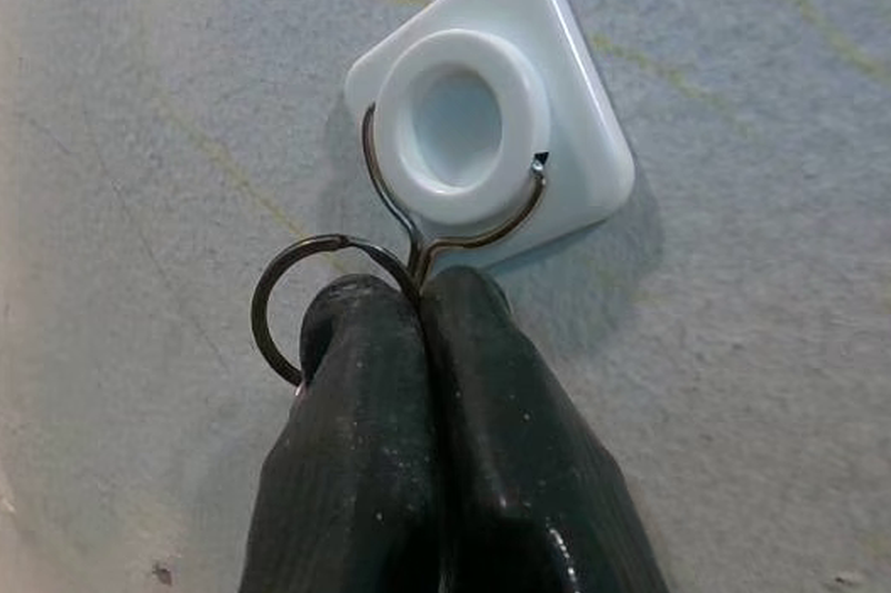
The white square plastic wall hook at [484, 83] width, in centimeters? About 3.4 centimeters.
